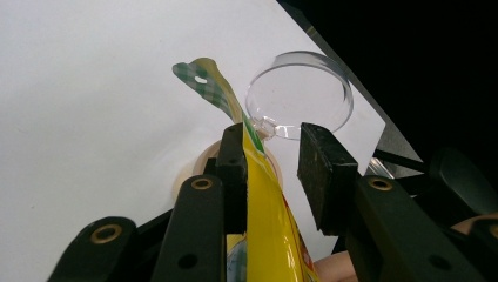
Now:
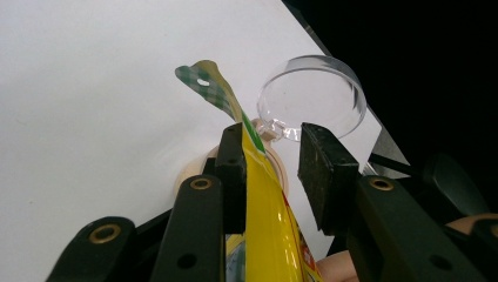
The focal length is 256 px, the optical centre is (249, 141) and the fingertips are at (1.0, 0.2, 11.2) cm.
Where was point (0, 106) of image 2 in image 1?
[2, 116]
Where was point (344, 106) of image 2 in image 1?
[334, 102]
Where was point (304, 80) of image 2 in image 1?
[292, 76]
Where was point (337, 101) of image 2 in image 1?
[326, 97]
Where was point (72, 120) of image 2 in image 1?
[71, 127]
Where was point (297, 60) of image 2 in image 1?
[286, 55]
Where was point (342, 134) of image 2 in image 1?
[333, 130]
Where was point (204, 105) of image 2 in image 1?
[202, 105]
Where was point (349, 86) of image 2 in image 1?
[337, 81]
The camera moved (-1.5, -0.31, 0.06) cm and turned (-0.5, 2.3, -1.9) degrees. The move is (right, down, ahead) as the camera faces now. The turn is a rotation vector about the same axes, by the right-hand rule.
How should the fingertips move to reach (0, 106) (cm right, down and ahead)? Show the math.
In image 1: (2, 116)
Lens distortion: small
Without the rotation = (2, 116) rotated by (0.5, -2.3, 1.9) degrees = (-18, 104)
Parallax in x = -18 - 0 = -18 px
Pixels from centre = -18 - 249 = -267 px
Depth = (focal length * move right - pixels from centre * move ahead) / parallax = (256 * (-1.5) - (-267) * 0.06) / (-18) = (-384 - (-16.02)) / (-18) = -367.98 / (-18) = 20.4 cm
Right of the camera ~ -20.0 cm
Down from the camera ~ -2.8 cm
Offset = (right, down, depth) - fingertips = (-20.0, -2.8, 20.4) - (1.0, 0.2, 11.2) = (-21.0, -3.0, 9.2) cm
Is that point where the fingertips would close? no
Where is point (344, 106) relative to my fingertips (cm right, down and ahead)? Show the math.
In image 1: (334, 102)
Lens distortion: small
Without the rotation = (334, 102) rotated by (0.5, -2.3, 1.9) degrees = (324, 103)
Parallax in x = 324 - 344 = -20 px
Pixels from centre = 324 - 249 = 75 px
Depth = (focal length * move right - pixels from centre * move ahead) / parallax = (256 * (-1.5) - 75 * 0.06) / (-20) = (-384 - 4.5) / (-20) = -388.5 / (-20) = 19.4 cm
Right of the camera = (x - centre x) * depth / focal length = (344 - 249) * 19.4 / 256 = 7.2 cm
Down from the camera = (y - centre y) * depth / focal length = (106 - 141) * 19.4 / 256 = -2.7 cm
Offset = (right, down, depth) - fingertips = (7.2, -2.7, 19.4) - (1.0, 0.2, 11.2) = (6.2, -2.9, 8.2) cm
Is that point where the fingertips would close? no
